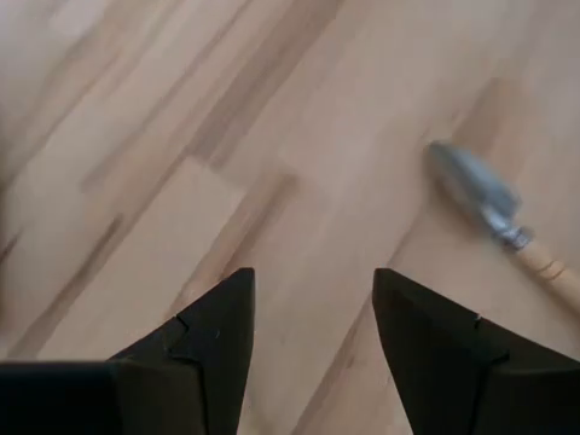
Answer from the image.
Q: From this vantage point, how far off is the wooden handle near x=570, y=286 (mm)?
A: Roughly 231 mm from the viewpoint.
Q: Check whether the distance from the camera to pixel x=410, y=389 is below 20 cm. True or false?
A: true
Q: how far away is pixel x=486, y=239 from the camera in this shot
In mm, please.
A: Roughly 247 mm.
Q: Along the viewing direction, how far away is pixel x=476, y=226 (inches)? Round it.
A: 10 in from the camera.
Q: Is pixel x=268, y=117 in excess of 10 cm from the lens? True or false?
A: true
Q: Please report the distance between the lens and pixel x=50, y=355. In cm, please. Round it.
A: 20 cm from the camera.
